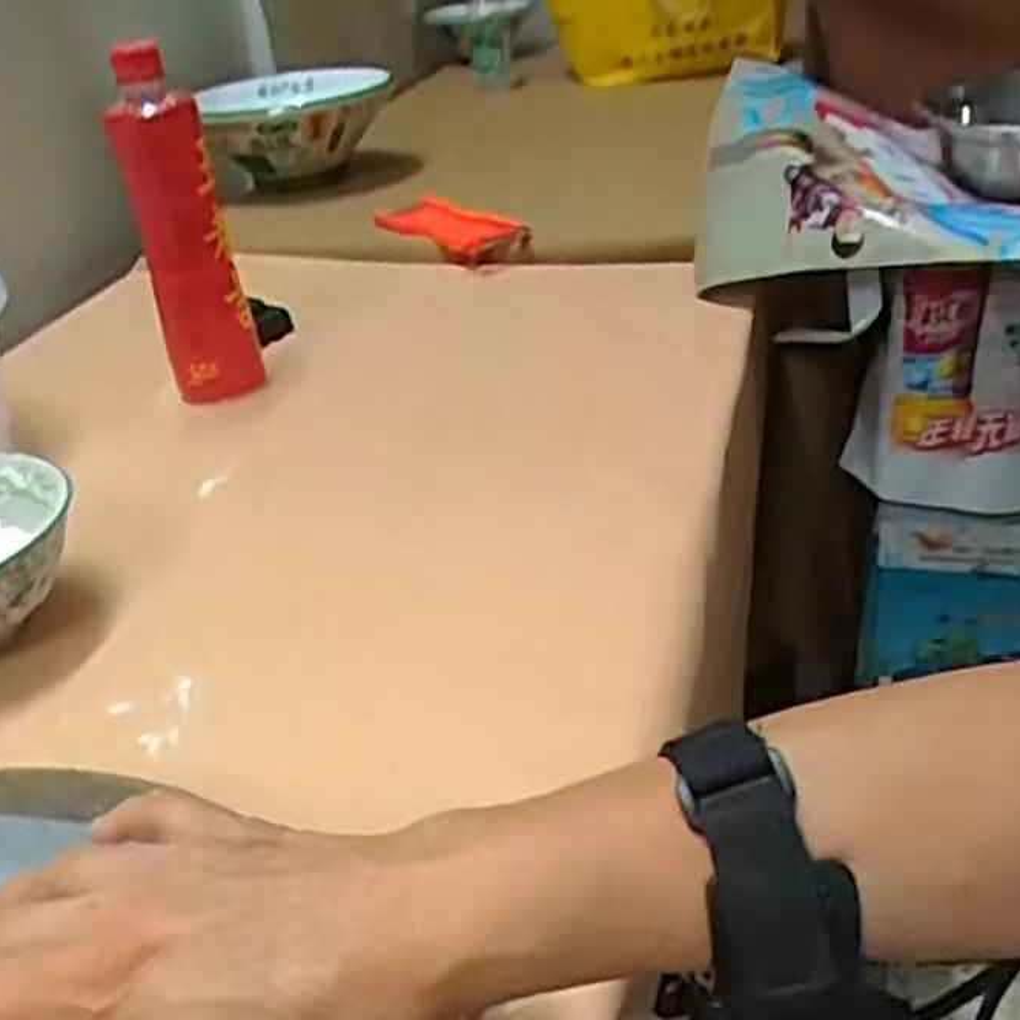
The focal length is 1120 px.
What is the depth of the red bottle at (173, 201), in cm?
75.2
